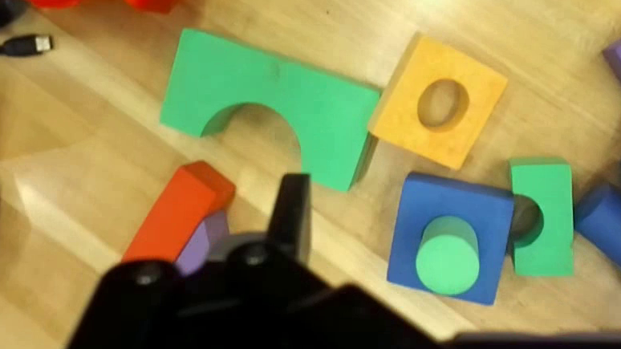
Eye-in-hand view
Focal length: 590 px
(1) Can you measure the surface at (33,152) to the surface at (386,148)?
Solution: The distance is about 30.4 cm.
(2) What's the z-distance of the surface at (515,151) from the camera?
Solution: The camera is 41.9 cm from the surface at (515,151).
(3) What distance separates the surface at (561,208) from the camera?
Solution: Roughly 37.8 cm.
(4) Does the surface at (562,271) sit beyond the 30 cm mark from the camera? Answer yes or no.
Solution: Yes
